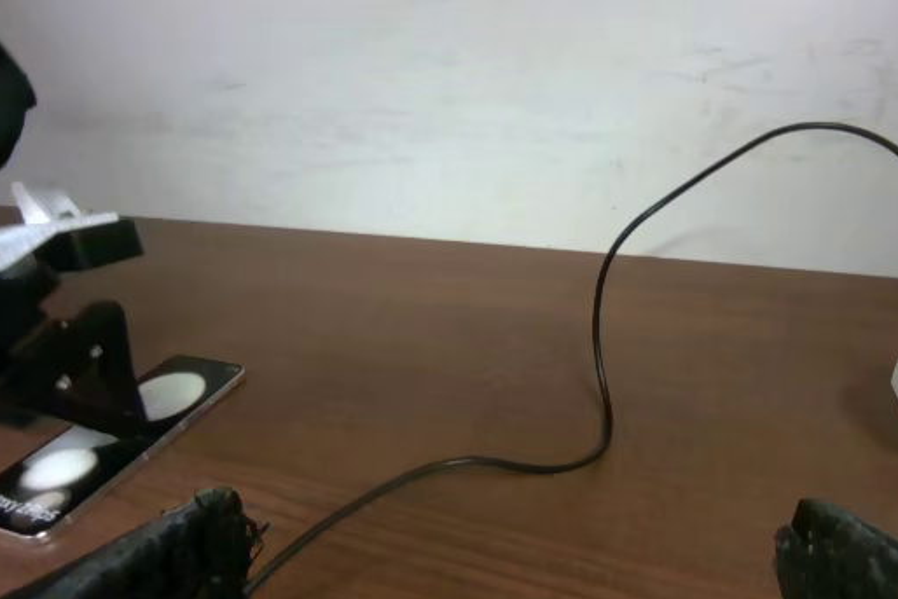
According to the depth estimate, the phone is 32 cm from the camera.
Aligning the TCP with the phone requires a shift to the left.
